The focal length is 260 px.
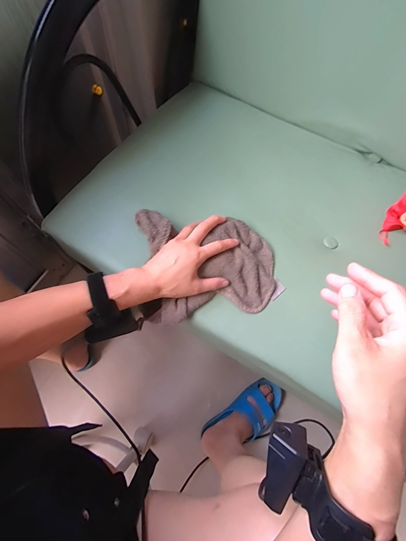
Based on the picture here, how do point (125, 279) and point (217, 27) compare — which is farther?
point (217, 27)

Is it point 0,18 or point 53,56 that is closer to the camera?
point 53,56

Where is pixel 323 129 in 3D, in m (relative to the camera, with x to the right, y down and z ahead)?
(0.273, -0.317, 0.585)

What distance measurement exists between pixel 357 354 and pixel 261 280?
230mm

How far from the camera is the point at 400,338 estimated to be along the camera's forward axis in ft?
0.629

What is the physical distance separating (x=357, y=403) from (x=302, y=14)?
2.214ft

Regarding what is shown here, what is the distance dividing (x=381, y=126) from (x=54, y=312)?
0.679 metres

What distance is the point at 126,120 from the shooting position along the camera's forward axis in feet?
2.400

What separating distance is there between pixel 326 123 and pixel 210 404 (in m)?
0.768

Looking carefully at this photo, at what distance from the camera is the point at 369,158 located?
56.3 cm

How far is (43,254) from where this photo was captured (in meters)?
0.679

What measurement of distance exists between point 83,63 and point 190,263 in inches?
14.96

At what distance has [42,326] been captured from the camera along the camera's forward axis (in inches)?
11.43

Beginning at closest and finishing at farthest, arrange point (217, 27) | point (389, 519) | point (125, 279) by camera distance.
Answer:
point (389, 519), point (125, 279), point (217, 27)

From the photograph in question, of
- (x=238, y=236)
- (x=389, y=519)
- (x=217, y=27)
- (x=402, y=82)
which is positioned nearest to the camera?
(x=389, y=519)

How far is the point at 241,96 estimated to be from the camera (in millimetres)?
625

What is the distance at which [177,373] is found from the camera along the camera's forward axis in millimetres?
819

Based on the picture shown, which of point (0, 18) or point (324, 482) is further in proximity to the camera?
point (0, 18)

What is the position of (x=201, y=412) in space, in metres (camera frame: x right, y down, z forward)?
(-0.004, 0.399, 0.726)

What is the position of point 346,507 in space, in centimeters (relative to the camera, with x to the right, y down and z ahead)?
(10.2, 16.8, 18.4)

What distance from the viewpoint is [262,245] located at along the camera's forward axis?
44.9 centimetres

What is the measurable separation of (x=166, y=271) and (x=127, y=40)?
1.695ft

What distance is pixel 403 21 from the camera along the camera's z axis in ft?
1.466
